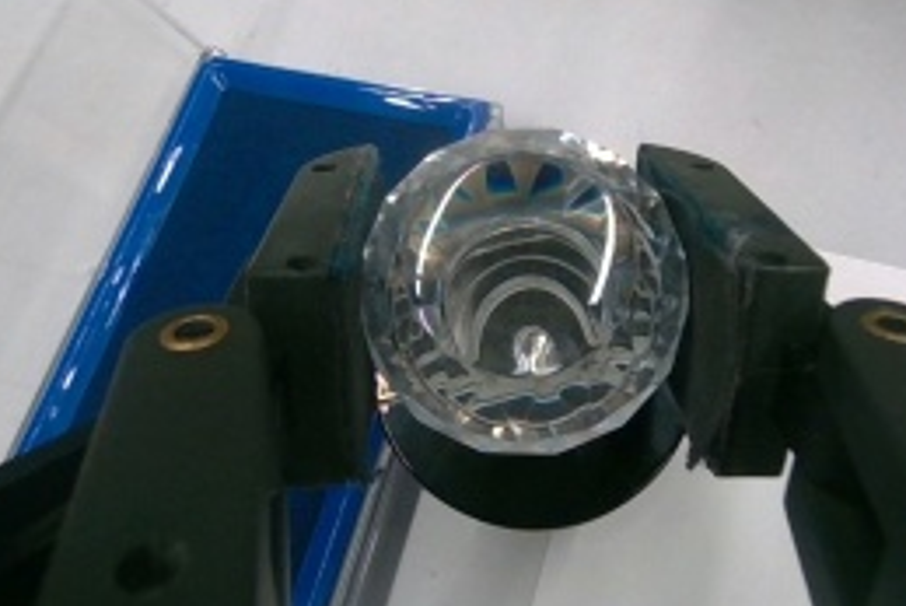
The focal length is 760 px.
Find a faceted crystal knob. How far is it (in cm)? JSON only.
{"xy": [522, 299], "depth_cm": 9.5}
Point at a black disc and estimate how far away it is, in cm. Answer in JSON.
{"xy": [522, 492], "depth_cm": 10.4}
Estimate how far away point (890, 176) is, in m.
0.185
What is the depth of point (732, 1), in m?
0.211
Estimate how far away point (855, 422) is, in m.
0.069
